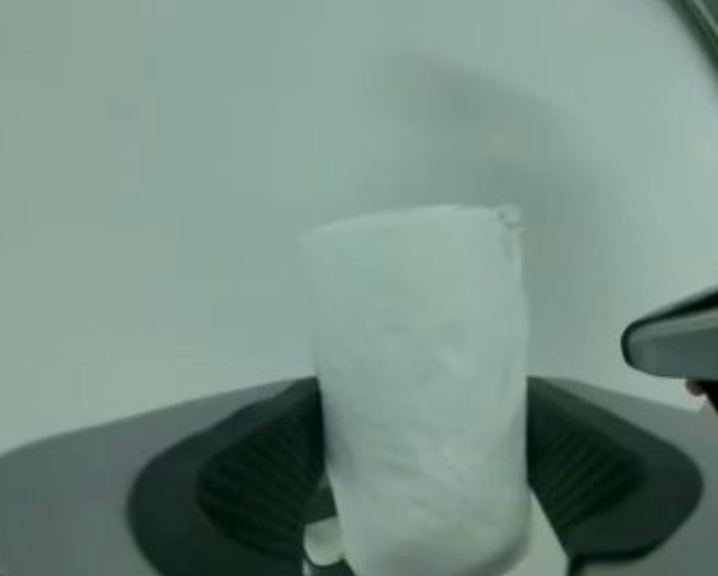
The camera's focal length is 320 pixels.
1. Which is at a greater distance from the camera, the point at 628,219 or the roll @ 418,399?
Of the point at 628,219 and the roll @ 418,399, the one with the larger depth is the point at 628,219.
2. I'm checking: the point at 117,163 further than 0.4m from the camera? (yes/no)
No
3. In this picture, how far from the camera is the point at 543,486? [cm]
In camera coordinates, the point at 543,486 has a depth of 7.5cm.
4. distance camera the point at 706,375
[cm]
The point at 706,375 has a depth from the camera of 10.2cm.
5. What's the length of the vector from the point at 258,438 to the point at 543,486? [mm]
The direct distance between the point at 258,438 and the point at 543,486 works out to 72mm.
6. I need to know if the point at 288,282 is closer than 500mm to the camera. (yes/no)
Yes
